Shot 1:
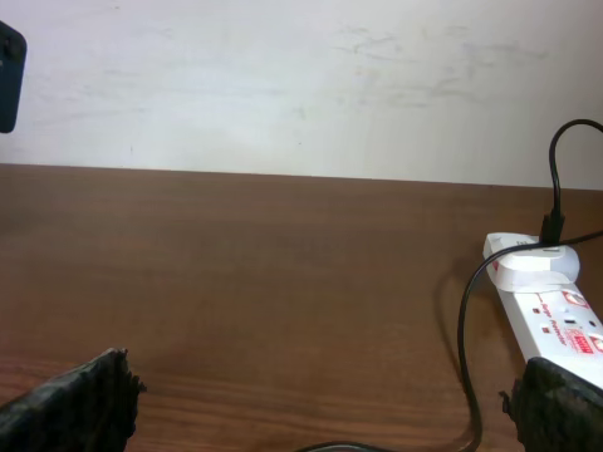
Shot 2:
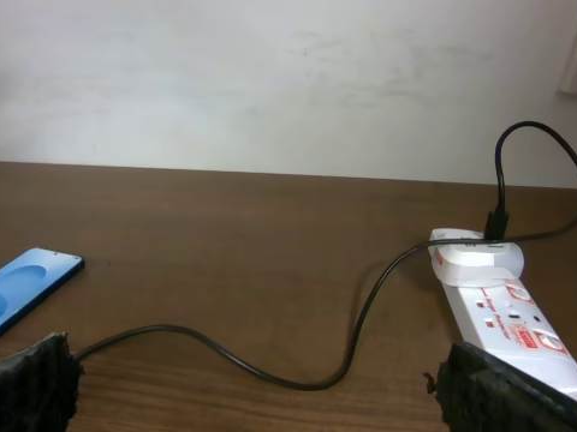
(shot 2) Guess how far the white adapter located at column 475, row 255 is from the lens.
approx. 14 inches

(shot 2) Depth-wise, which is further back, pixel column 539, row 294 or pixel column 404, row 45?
pixel column 404, row 45

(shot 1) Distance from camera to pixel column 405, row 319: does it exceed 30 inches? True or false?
false

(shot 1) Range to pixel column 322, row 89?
approx. 22 inches

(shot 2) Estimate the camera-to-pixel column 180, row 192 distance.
approx. 22 inches

